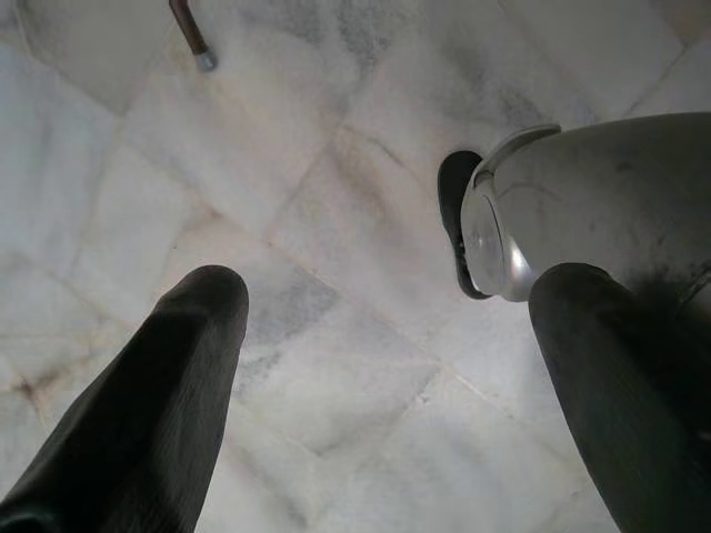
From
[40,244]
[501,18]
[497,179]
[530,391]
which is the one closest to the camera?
[497,179]

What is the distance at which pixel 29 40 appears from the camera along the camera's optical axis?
61.3 centimetres

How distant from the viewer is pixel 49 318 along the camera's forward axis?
2.313ft

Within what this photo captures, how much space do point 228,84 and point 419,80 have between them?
0.812ft

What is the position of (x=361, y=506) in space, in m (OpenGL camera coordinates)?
(0.001, -0.367, -0.684)

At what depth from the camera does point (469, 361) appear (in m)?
0.61

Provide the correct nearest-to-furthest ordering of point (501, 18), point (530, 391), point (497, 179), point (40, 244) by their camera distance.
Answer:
point (497, 179) < point (501, 18) < point (530, 391) < point (40, 244)

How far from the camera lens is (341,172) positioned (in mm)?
591

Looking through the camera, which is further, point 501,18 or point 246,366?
point 246,366

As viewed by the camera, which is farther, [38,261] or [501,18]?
[38,261]

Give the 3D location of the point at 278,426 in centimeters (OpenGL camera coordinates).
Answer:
(-12.5, -24.3, -68.0)

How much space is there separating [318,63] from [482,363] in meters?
0.45

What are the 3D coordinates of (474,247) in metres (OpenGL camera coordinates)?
(0.083, 0.014, -0.327)

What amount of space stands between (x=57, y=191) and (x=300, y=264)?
1.246 feet

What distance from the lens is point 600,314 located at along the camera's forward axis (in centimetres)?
7.6

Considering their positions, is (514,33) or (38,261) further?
(38,261)

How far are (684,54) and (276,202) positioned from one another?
0.52 meters

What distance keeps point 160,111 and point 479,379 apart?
22.31 inches

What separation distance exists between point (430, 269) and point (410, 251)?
0.04 meters

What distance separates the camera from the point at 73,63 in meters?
0.61

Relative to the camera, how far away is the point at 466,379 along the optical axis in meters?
0.62

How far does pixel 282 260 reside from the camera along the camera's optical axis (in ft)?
2.06

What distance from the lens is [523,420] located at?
61.9 cm
